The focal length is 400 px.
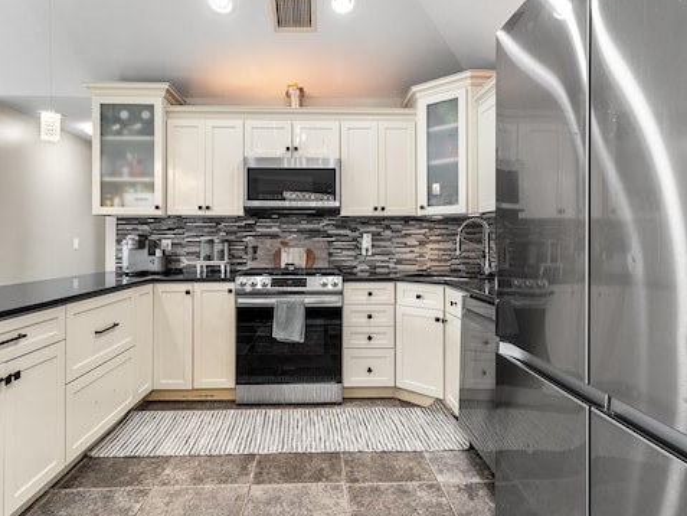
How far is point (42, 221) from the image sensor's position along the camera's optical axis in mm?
4004

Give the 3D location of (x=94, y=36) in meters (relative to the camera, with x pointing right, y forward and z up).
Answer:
(-1.93, 2.93, 1.71)

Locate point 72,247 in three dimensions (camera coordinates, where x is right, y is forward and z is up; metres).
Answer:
(-3.18, 4.50, 0.13)

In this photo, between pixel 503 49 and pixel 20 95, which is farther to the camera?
pixel 20 95

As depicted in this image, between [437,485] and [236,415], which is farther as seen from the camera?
[236,415]

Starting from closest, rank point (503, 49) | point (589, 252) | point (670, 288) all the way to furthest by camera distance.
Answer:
point (670, 288) → point (589, 252) → point (503, 49)

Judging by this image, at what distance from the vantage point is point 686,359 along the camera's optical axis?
606 millimetres

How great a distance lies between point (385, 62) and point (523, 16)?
2.48 m

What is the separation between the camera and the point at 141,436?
2.35 m

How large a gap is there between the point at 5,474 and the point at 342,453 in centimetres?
149

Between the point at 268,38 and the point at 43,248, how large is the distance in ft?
10.4

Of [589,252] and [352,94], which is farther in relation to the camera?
[352,94]

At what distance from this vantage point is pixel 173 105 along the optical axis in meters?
3.15

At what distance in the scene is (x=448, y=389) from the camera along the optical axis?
2673 mm

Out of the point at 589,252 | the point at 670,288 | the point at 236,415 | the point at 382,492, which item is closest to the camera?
the point at 670,288

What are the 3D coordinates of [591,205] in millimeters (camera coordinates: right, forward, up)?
(472, 794, 102)

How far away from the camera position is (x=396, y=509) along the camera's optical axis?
5.82 feet

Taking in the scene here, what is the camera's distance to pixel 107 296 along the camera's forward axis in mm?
2171

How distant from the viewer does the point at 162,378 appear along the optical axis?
9.35 feet

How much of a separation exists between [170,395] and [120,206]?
1.51 m

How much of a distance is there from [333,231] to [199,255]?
1.19 metres

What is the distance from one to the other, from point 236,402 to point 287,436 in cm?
63

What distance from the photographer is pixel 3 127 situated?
3.48 meters
